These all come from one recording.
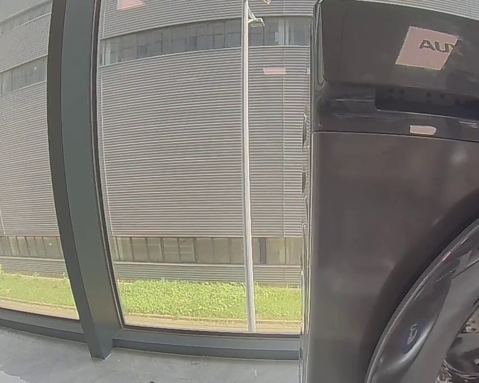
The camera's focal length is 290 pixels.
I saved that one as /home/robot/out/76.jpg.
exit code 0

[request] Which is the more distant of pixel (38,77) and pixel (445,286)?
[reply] pixel (38,77)
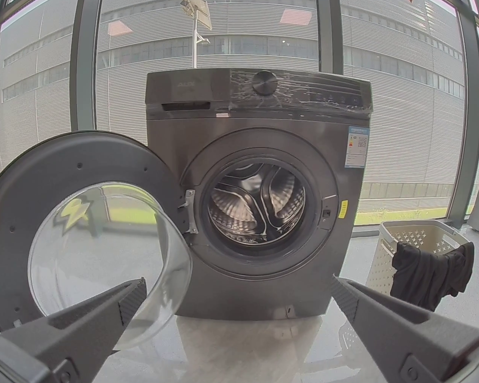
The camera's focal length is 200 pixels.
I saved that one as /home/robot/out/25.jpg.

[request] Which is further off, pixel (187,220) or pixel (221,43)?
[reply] pixel (221,43)
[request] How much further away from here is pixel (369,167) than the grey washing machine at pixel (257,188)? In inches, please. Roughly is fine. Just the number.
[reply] 25
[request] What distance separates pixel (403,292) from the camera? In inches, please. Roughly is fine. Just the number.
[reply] 19
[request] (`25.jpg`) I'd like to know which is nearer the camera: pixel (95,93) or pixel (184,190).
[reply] pixel (184,190)
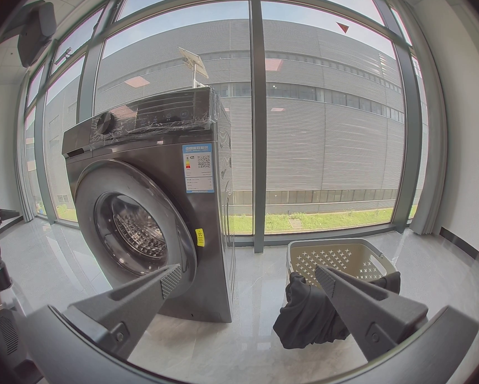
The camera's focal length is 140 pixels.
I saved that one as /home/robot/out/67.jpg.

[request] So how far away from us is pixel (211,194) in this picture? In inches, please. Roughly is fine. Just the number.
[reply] 13
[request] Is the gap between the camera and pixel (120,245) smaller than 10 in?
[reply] No.
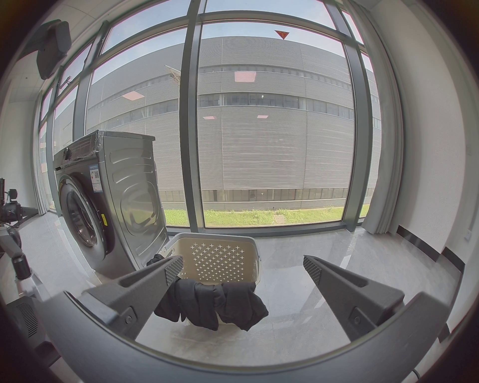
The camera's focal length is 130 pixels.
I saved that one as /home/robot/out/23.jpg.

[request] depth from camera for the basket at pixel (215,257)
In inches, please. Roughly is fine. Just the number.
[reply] 23
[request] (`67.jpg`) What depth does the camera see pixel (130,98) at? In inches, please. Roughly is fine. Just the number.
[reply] 33
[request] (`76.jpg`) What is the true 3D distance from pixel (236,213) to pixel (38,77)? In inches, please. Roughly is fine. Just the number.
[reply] 37
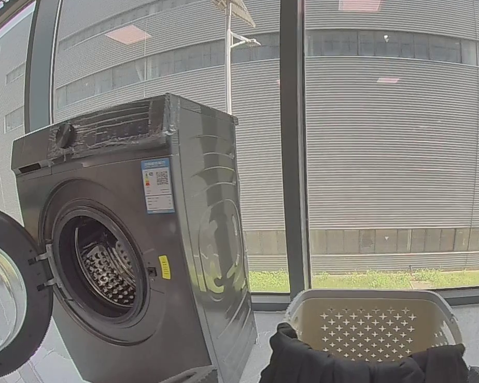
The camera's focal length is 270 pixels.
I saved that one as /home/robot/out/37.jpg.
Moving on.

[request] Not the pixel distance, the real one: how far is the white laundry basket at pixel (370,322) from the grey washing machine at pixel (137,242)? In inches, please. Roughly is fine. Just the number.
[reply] 24
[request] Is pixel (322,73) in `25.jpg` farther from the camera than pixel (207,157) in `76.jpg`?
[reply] No.
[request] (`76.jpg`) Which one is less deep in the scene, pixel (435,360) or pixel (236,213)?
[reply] pixel (435,360)
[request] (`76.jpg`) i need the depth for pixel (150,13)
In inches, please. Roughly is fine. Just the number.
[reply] 37
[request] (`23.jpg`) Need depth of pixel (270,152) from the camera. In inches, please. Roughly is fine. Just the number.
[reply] 38
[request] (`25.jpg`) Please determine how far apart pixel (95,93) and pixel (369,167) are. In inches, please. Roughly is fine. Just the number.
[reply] 74
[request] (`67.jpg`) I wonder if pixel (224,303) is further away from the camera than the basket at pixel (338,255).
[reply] No.
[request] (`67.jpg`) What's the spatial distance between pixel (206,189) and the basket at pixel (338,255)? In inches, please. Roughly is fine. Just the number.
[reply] 24
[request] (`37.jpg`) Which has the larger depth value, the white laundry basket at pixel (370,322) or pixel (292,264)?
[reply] pixel (292,264)
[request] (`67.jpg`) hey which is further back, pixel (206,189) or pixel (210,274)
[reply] pixel (210,274)
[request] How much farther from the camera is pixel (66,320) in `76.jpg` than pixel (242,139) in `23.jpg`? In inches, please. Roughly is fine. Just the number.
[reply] 9
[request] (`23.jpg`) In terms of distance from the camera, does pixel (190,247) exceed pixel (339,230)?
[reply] No.
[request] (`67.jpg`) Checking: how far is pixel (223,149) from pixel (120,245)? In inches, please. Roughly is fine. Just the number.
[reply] 21
